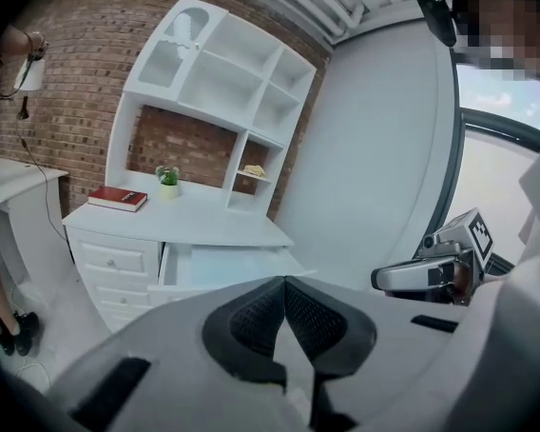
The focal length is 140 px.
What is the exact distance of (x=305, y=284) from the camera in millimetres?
94

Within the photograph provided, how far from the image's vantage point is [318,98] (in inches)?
43.48

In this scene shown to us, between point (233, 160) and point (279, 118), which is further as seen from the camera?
point (279, 118)

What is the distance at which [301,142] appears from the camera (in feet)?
4.170

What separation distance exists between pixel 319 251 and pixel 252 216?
0.553 m

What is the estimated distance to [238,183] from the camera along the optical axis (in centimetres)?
116.1

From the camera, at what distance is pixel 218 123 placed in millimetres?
778

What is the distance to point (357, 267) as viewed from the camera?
0.750m

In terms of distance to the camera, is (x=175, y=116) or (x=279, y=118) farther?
(x=279, y=118)

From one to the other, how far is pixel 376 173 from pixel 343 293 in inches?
35.39

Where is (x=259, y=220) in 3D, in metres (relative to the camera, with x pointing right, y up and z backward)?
(-0.070, -0.028, -0.913)

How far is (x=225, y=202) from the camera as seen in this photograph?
886 millimetres

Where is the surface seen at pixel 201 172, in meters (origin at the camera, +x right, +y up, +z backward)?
(-0.517, 0.317, -0.999)

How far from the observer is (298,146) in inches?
50.38

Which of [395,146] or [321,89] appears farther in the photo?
[321,89]

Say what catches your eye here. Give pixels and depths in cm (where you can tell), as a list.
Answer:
- red book [117,198]
- small potted plant [167,180]: 69.9 cm
- drawer [228,266]: 60.7 cm
- white desk [216,223]: 69.0 cm

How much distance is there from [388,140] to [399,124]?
0.127 meters

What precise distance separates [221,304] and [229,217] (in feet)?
2.516
